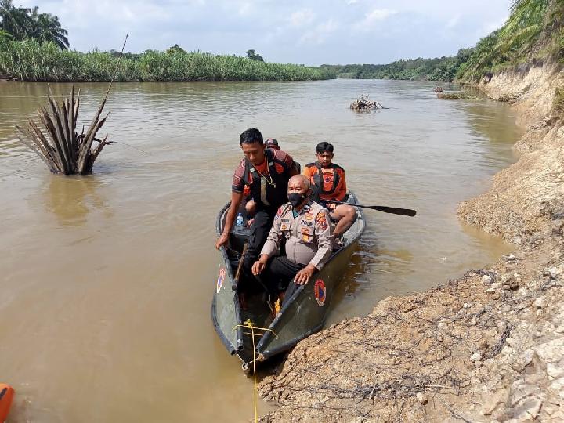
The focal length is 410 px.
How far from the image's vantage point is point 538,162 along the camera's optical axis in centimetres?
754

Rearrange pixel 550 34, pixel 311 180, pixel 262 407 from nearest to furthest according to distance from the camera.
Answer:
pixel 262 407
pixel 311 180
pixel 550 34

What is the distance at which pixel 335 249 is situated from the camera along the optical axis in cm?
459

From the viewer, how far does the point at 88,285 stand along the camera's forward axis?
4.79 metres

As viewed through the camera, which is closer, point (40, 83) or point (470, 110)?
point (470, 110)

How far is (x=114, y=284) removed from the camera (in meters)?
4.82

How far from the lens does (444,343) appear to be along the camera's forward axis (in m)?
2.96

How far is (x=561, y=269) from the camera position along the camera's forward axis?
3.34m

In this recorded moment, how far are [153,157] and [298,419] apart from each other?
9.58 metres

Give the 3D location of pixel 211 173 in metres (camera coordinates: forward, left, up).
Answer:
(9.80, 1.69, 0.91)

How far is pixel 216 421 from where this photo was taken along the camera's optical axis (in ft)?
9.77

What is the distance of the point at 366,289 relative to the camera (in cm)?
488

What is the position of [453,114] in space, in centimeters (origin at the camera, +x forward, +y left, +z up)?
(2159, -904, 508)

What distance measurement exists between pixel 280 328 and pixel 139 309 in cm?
180

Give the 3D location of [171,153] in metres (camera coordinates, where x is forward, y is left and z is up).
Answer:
(11.54, 3.11, 1.62)

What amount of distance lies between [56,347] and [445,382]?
3300 mm

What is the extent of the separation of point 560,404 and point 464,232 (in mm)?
4716

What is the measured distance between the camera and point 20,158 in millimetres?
10203

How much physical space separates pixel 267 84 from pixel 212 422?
45618 mm

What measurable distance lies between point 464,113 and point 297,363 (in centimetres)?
2156

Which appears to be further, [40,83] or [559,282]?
[40,83]

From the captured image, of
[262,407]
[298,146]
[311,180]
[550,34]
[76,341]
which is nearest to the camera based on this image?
[262,407]

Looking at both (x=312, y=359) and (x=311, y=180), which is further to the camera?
(x=311, y=180)
